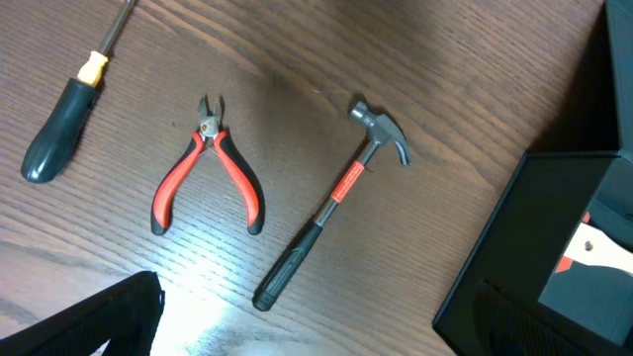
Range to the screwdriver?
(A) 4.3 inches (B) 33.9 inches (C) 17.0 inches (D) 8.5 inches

D

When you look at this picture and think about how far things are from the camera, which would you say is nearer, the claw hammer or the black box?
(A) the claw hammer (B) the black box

B

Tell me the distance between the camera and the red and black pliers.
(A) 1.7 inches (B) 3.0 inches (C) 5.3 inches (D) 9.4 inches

D

